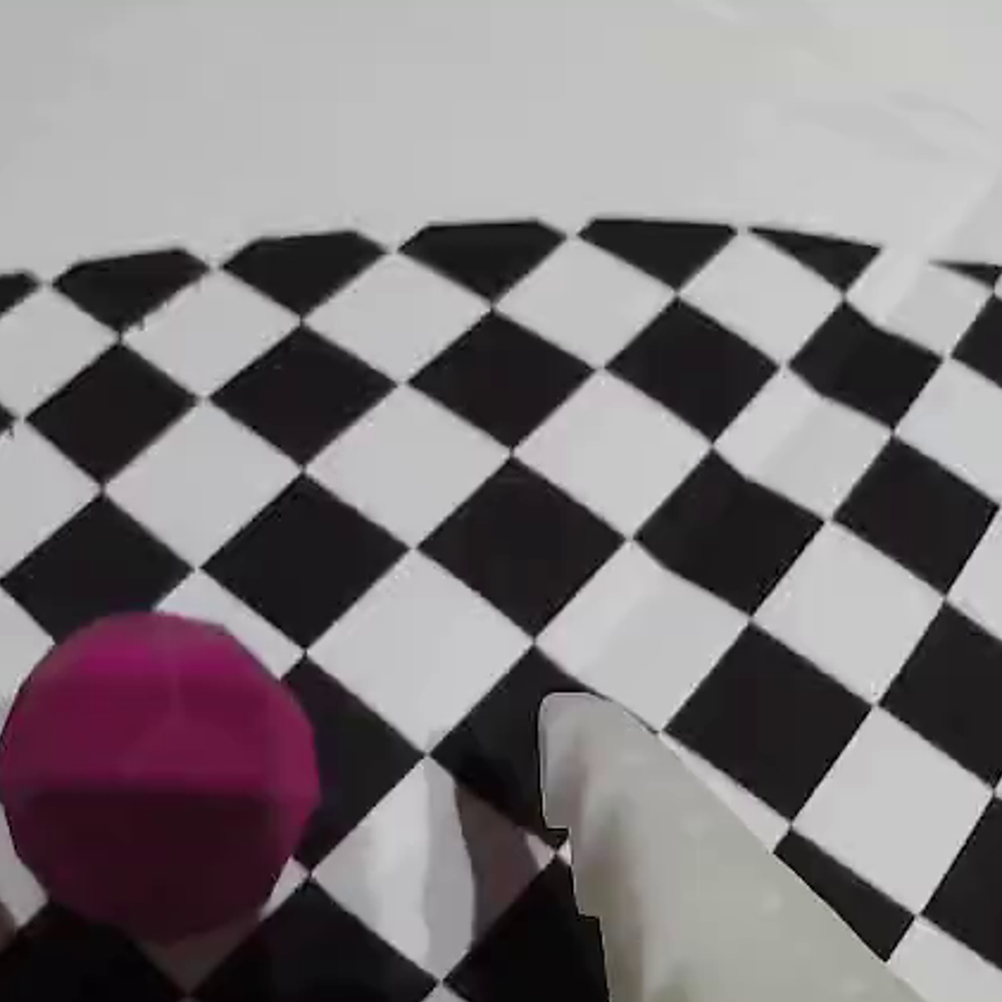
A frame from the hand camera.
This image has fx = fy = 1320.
would the pink ball travel farther from the camera or closer to it on its way to the checkered cloth at (472, 472)?
farther
is a 1cm opening between the fingers too small for the pink ball?
yes
in the image, relative to the checkered cloth at (472, 472), is the pink ball left or right?
left
Down or up in the picture: which way must the checkered cloth at (472, 472) go to end up at the pink ball?
down
